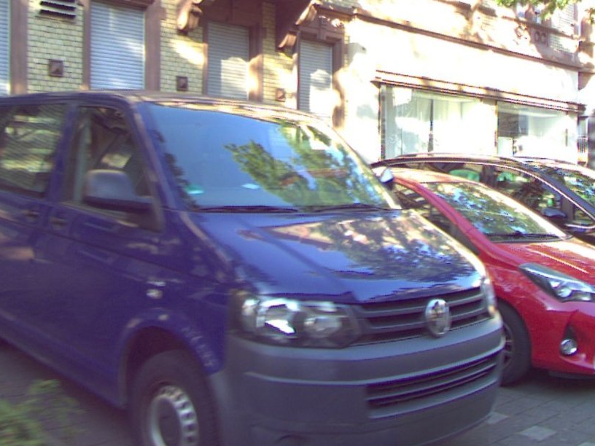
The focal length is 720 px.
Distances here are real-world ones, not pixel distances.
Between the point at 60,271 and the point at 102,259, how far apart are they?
46 centimetres

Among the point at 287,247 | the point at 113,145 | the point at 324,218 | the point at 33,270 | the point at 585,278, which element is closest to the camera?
the point at 287,247

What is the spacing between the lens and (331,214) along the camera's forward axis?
3.58 meters

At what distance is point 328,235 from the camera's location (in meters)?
3.36

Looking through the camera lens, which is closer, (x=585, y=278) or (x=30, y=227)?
(x=30, y=227)

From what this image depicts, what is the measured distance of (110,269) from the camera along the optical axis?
3.69m

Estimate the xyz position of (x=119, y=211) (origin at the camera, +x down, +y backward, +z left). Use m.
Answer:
(-0.06, -3.68, 0.92)

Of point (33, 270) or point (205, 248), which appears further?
point (33, 270)

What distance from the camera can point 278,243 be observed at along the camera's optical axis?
10.3 feet

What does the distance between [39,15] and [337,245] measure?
852 cm

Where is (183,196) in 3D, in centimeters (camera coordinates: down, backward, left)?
(-13, -352, 57)

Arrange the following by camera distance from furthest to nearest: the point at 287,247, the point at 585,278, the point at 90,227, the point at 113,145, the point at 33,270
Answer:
1. the point at 113,145
2. the point at 585,278
3. the point at 33,270
4. the point at 90,227
5. the point at 287,247

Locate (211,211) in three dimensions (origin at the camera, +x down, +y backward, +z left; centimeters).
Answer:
(-5, -328, 39)

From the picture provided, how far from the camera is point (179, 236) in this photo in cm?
331

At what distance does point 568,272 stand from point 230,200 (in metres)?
2.94

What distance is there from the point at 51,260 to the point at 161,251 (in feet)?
3.60

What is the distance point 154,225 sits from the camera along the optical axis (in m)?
3.42

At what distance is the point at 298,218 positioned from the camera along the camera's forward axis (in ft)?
11.1

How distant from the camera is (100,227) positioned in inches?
148

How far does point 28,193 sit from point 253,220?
190 centimetres

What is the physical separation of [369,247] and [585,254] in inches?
113

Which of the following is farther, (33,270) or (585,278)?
(585,278)

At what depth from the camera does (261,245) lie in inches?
123
